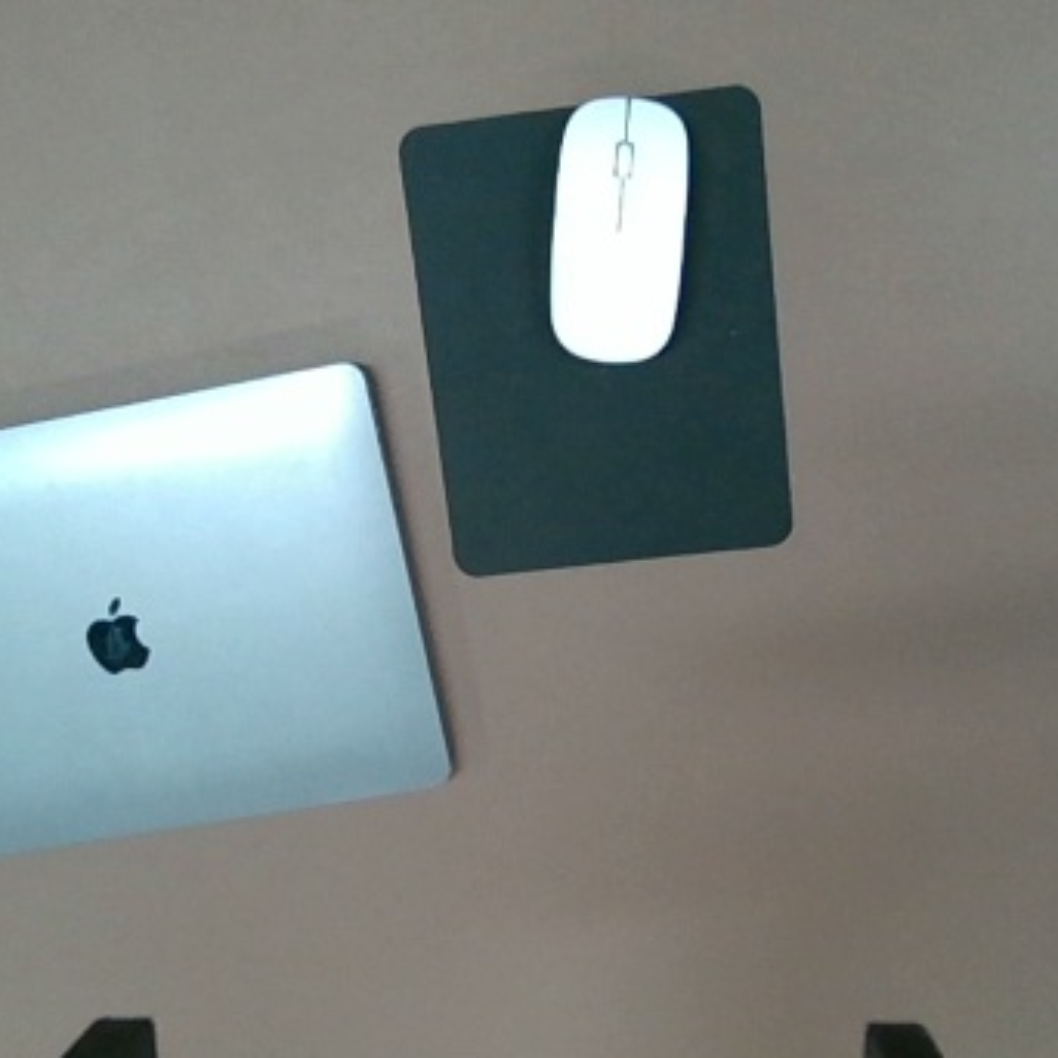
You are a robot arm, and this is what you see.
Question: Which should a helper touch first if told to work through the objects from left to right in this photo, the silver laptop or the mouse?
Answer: the silver laptop

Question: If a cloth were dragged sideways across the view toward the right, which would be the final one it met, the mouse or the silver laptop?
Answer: the mouse

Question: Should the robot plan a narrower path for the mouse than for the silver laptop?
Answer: yes

